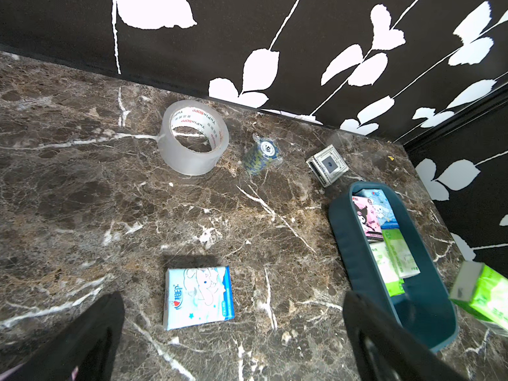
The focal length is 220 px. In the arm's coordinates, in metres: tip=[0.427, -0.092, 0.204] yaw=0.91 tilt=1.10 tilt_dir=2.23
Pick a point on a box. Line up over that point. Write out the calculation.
Box: pixel (198, 289)
Where the gripper would land: (167, 319)
Error right in the image ≈ 0.028 m
Error up in the image ≈ 0.028 m
Image right, in the arm's axes = (cos(yaw), sin(yaw)) = (cos(0.91), sin(0.91)) = (0.614, 0.790)
Image up, in the arm's axes = (-sin(yaw), cos(yaw)) = (-0.790, 0.614)
Move = error right × image right + error up × image up = 0.028 × (0.614, 0.790) + 0.028 × (-0.790, 0.614) = (-0.005, 0.039) m
New position = tip + move = (0.427, -0.092) + (-0.005, 0.039) = (0.422, -0.053) m
Distance to move = √((-0.005)² + 0.039²) = 0.039 m
Lined up before the move (within 0.02 m)? 0.039 ≥ 0.02, so no
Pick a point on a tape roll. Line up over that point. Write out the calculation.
Tape roll: pixel (187, 113)
Where the gripper would land: (167, 319)
Error right in the image ≈ -0.015 m (measured parallel to the ground, though from here the point appears right of the landing spot)
Error up in the image ≈ 0.256 m
Image right, in the arm's axes = (cos(yaw), sin(yaw)) = (cos(0.91), sin(0.91)) = (0.614, 0.790)
Image up, in the arm's axes = (-sin(yaw), cos(yaw)) = (-0.790, 0.614)
Move = error right × image right + error up × image up = -0.015 × (0.614, 0.790) + 0.256 × (-0.790, 0.614) = (-0.211, 0.145) m
New position = tip + move = (0.427, -0.092) + (-0.211, 0.145) = (0.216, 0.053) m
Distance to move = √((-0.211)² + 0.145²) = 0.256 m
Lined up before the move (within 0.02 m)? 0.256 ≥ 0.02, so no
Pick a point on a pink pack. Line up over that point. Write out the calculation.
Pink pack: pixel (365, 212)
Where the gripper would land: (167, 319)
Error right in the image ≈ 0.305 m
Error up in the image ≈ 0.151 m
Image right, in the arm's axes = (cos(yaw), sin(yaw)) = (cos(0.91), sin(0.91)) = (0.614, 0.790)
Image up, in the arm's axes = (-sin(yaw), cos(yaw)) = (-0.790, 0.614)
Move = error right × image right + error up × image up = 0.305 × (0.614, 0.790) + 0.151 × (-0.790, 0.614) = (0.068, 0.334) m
New position = tip + move = (0.427, -0.092) + (0.068, 0.334) = (0.495, 0.242) m
Distance to move = √(0.068² + 0.334²) = 0.341 m
Lined up before the move (within 0.02 m)? 0.341 ≥ 0.02, so no
